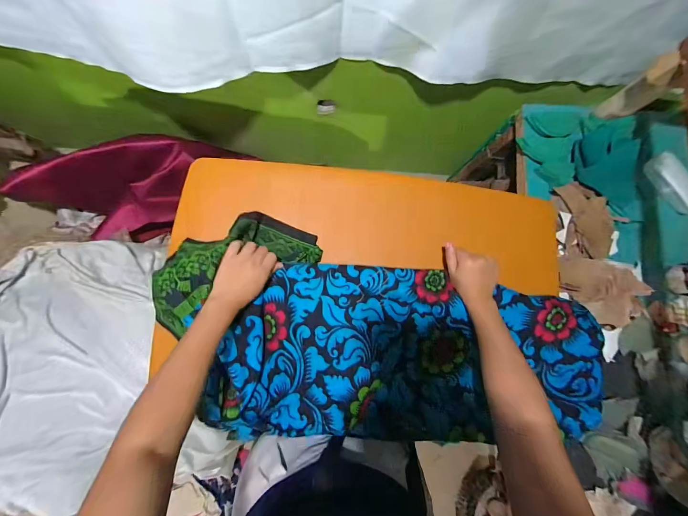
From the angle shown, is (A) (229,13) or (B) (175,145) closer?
(A) (229,13)

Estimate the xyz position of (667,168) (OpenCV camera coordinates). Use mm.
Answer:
(788, -219, 723)

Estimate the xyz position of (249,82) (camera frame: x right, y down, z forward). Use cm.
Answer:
(-29.7, -55.1, 93.0)

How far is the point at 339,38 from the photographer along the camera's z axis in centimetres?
64.7

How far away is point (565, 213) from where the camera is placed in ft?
2.267

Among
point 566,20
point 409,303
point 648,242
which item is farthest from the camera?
point 648,242

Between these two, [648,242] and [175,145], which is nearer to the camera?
[648,242]

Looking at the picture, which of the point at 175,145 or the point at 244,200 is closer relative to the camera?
the point at 244,200

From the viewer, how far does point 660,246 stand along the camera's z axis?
74.6 cm

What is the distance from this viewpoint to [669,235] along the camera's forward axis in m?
0.723

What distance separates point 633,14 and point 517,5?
0.748 feet

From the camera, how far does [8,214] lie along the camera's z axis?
1189mm

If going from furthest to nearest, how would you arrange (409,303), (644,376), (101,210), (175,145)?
(101,210) > (175,145) > (644,376) > (409,303)

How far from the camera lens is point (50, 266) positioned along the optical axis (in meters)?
0.673

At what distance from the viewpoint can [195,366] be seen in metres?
0.367

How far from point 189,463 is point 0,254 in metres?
0.644

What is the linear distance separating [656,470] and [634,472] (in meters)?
0.092

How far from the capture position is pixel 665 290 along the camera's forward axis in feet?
2.431

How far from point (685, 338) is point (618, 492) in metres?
0.383

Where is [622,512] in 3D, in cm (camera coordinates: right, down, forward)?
(60.0, 54.8, 63.9)

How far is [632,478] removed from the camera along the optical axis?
2.097 ft

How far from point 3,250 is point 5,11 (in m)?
0.489

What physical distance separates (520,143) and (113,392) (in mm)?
1090
